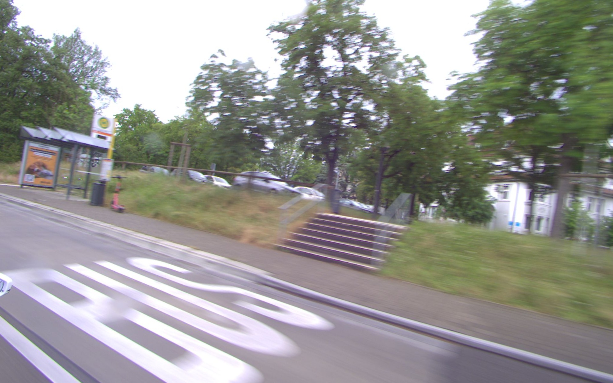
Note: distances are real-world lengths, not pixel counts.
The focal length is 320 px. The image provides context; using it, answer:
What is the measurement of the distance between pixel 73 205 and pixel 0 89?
2689cm

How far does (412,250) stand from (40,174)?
17.6 metres

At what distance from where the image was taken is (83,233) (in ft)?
24.9

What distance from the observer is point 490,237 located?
7989 mm

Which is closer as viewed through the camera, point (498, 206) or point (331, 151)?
point (331, 151)

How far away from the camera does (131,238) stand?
23.7 ft

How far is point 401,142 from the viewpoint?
694 inches

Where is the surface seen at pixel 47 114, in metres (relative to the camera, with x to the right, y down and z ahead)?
(-20.20, -6.41, 24.47)

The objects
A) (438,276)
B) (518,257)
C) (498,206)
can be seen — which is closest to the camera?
(438,276)

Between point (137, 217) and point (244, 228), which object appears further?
point (137, 217)

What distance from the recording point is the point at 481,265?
6874mm

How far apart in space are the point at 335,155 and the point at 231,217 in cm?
775

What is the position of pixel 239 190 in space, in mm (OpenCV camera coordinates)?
(-2636, -350, 12189)

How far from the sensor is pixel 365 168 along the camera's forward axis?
23.2 m

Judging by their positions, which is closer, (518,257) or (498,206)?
(518,257)

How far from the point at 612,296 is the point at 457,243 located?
2865 millimetres

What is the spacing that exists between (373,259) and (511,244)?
366 cm

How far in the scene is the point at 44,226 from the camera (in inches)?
303

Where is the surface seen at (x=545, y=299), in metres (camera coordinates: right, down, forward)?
(4.39, 1.78, 5.82)

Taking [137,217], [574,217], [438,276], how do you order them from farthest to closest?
1. [574,217]
2. [137,217]
3. [438,276]

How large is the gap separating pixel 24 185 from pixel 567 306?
20615 millimetres

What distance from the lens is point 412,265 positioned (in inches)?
281

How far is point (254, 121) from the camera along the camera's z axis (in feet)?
33.4
